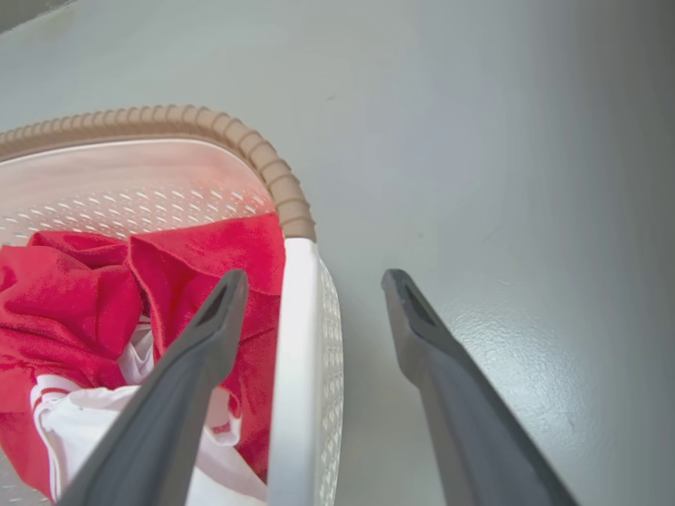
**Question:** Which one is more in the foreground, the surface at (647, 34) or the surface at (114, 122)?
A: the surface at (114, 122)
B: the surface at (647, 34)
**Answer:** A

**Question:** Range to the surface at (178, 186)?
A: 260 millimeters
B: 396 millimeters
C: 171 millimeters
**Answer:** C

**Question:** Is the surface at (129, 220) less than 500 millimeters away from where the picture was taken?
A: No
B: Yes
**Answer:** B

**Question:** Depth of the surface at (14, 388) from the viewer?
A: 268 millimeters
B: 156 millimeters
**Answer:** B

